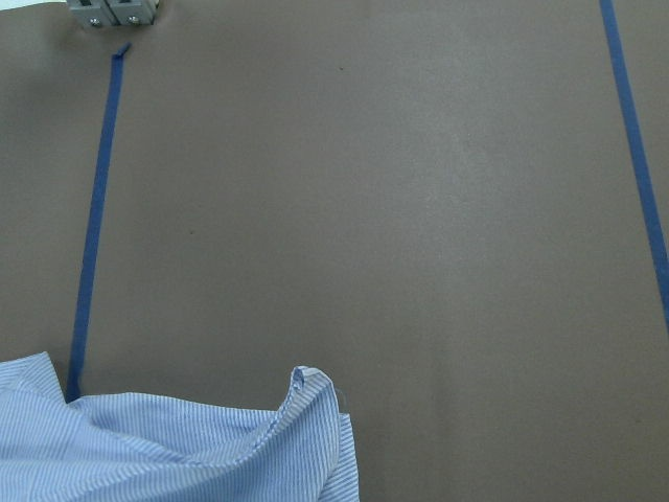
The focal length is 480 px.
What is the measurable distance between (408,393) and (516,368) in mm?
72

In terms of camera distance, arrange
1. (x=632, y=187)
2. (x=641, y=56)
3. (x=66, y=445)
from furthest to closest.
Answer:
(x=641, y=56) → (x=632, y=187) → (x=66, y=445)

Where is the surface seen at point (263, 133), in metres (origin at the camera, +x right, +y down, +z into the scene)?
(-0.055, -0.090, 0.373)

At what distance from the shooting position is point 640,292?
32.0 cm

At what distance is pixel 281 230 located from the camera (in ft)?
1.141

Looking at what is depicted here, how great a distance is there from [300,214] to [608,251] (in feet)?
0.704

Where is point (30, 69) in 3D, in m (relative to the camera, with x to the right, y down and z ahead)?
(-0.257, -0.151, 0.405)

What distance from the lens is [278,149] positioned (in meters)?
0.368

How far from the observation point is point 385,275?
0.333 metres

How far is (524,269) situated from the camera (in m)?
0.329

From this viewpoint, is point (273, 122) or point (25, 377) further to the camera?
point (273, 122)

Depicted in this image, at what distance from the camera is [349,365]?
31.6 cm

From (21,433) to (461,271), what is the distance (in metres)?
0.301

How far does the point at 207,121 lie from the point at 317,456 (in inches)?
10.15

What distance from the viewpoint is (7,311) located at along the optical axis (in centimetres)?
34.2

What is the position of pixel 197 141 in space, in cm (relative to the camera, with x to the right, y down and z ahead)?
(-10.7, -8.3, 37.4)

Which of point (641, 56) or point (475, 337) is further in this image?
point (641, 56)

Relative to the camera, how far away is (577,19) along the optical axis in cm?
38.8

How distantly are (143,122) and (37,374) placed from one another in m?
0.199

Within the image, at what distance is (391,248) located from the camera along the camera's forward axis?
0.339 m

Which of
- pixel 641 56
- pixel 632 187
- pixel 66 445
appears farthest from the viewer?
pixel 641 56

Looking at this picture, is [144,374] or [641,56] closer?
[144,374]

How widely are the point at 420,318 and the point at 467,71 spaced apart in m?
0.200
